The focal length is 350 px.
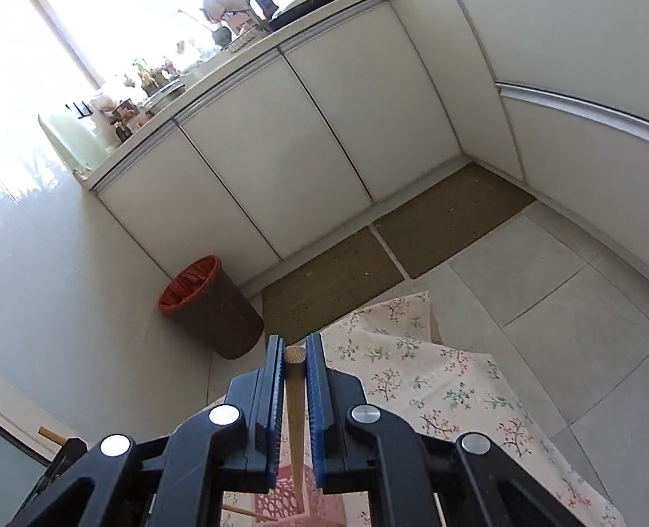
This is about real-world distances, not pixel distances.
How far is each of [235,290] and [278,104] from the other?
0.626 m

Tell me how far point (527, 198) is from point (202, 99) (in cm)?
108.6

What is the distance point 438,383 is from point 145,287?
1.010 metres

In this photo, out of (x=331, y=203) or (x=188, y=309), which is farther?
(x=331, y=203)

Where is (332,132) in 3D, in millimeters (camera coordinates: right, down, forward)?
(31, -434, 1120)

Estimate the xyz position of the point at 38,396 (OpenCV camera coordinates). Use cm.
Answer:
(-58.1, 28.0, 50.9)

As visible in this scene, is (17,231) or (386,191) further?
(386,191)

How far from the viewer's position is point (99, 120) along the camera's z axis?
1.274m

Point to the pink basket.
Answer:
(295,509)

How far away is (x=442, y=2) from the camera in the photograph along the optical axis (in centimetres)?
68.1

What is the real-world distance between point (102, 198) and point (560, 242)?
1474mm

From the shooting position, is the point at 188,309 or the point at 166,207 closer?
the point at 188,309

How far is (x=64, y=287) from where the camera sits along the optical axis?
0.741 metres

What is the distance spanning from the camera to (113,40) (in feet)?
4.217

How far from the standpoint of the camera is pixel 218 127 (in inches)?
40.87

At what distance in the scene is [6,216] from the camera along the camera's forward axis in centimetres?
61.5

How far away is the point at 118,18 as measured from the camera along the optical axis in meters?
1.231

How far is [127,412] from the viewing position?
73.6 cm
